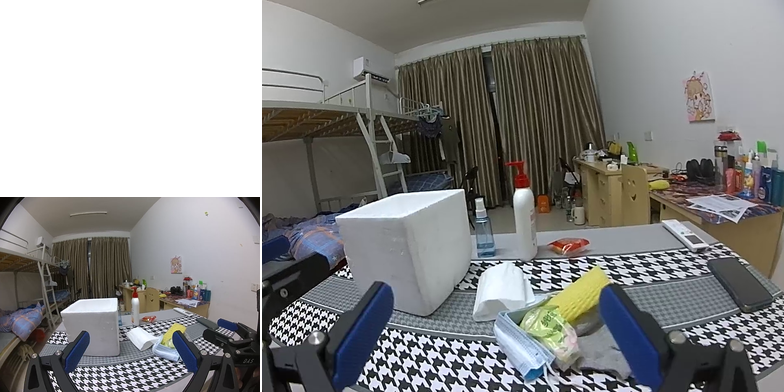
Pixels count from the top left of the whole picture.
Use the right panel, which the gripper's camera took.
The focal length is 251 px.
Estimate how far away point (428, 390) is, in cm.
21.1
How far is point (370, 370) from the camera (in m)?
0.23
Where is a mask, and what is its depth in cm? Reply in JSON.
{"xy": [519, 347], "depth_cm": 24.5}
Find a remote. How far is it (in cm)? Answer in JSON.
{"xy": [685, 234], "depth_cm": 45.2}
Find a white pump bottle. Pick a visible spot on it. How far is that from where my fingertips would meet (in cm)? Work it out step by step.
Where the fingertips would meet: pixel (497, 281), depth ≈ 12.9 cm
White pump bottle: pixel (525, 215), depth ≈ 48.1 cm
Ahead = object depth − fingertip depth = 48.1 − 12.9 = 35.2 cm
Right of the fingertips ≈ 5.6 cm
Down from the fingertips ≈ -3.0 cm
Distance = √(ahead² + right² + down²) = √(35.2² + 5.6² + (-3.0)²) = 35.8 cm
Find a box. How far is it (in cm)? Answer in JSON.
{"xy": [409, 248], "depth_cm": 31.8}
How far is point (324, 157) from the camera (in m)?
2.39
